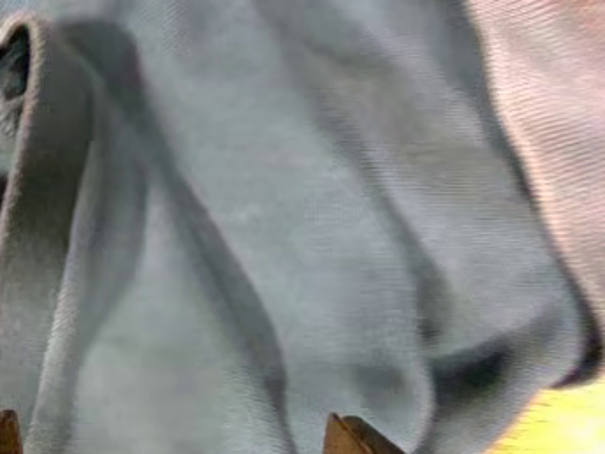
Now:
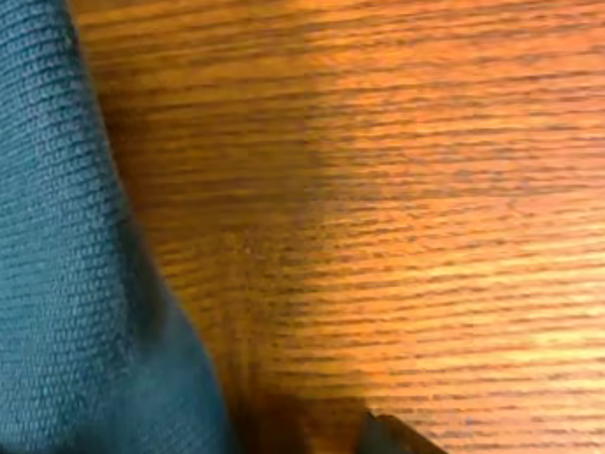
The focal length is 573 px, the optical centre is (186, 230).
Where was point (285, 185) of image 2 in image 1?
out of view
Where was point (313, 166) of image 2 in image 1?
out of view
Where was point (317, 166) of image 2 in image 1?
out of view
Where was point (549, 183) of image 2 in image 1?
out of view
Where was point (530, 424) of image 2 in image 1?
out of view
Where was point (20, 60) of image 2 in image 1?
out of view
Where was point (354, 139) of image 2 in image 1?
out of view
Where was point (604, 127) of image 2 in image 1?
out of view
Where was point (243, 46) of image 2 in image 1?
out of view
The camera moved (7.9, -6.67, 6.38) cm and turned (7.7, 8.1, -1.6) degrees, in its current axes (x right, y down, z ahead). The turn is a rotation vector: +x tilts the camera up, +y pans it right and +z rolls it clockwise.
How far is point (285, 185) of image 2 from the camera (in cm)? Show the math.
Match in image 1: out of view, so can't triangulate
Depth by eye: about 10.2 cm
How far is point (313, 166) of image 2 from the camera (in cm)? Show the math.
Match in image 1: out of view, so can't triangulate
Depth by eye: about 10.1 cm
